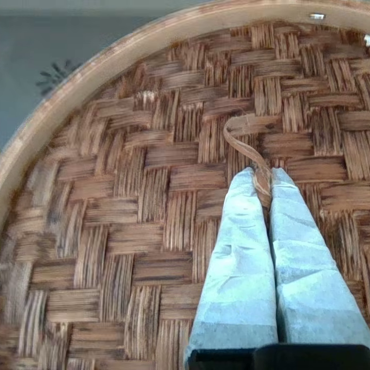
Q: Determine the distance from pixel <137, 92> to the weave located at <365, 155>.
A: 13.0 centimeters
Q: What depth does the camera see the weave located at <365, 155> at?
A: 14.7 centimeters
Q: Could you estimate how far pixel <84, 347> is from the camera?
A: 14.5 centimeters
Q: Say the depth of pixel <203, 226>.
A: 15.4 centimeters
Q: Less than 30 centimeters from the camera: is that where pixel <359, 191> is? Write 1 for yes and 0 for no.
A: 1
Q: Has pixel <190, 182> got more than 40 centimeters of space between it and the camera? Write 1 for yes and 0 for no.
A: 0
